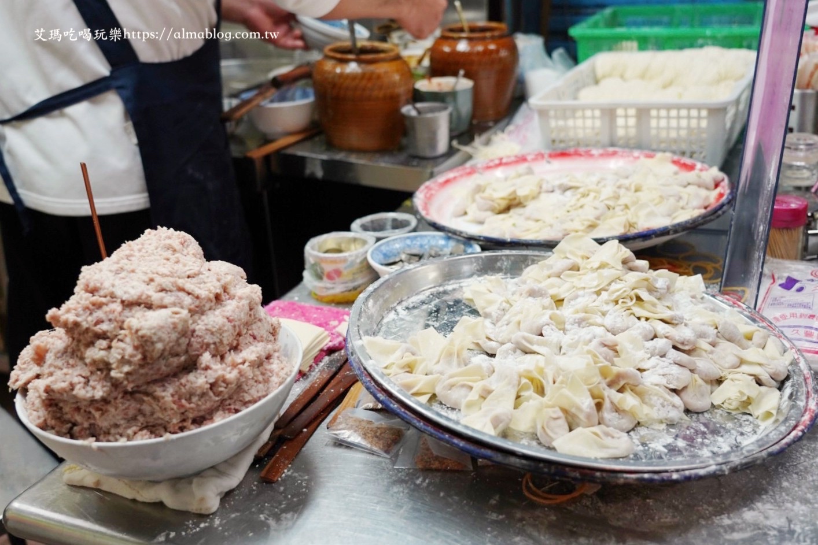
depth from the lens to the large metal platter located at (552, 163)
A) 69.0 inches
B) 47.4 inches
A) 69.0 inches
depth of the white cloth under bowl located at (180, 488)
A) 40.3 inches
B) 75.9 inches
A) 40.3 inches
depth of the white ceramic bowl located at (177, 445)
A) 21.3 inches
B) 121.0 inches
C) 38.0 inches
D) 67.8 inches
C) 38.0 inches
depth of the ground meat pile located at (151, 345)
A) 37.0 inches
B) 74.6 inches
A) 37.0 inches
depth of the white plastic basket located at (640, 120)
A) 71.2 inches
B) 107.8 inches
A) 71.2 inches
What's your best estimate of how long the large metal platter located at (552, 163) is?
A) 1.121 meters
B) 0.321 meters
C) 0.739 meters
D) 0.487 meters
D) 0.487 meters
